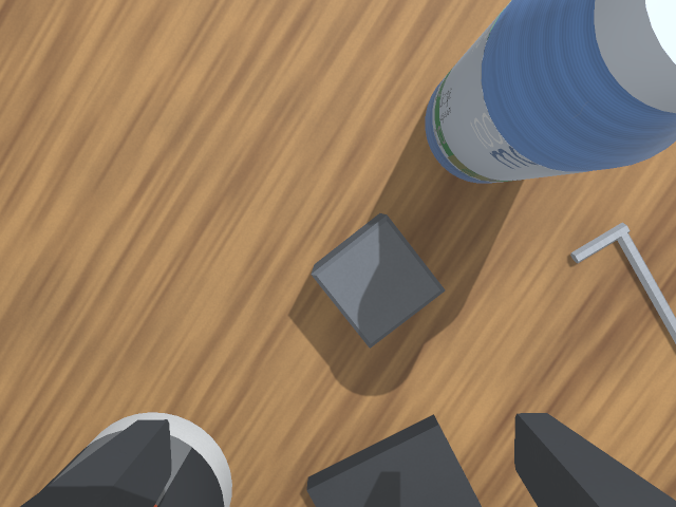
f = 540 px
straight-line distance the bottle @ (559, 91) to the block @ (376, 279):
0.09 m
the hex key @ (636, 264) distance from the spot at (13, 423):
0.24 m
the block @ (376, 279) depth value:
0.17 m
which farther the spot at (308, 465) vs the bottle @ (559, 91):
the spot at (308, 465)
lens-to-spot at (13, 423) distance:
0.20 m
